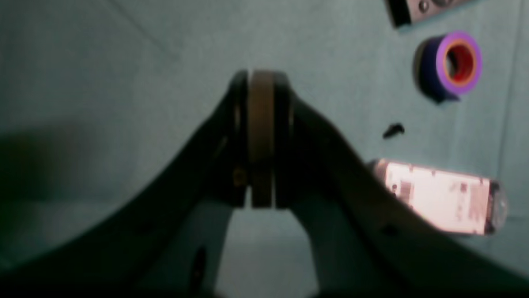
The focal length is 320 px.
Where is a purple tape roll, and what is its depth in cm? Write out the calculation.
Location: (448, 84)
Endpoints: (419, 77), (481, 56)
Apparent size = √((481 - 419)² + (77 - 56)²) = 65 px
Real size ≈ 5.2 cm
Distance from the camera = focal length × real size / apparent size = 320 × 5.2 / 65 = 25.6 cm
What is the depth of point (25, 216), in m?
0.163
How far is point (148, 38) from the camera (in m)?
0.184
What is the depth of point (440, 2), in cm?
24.4
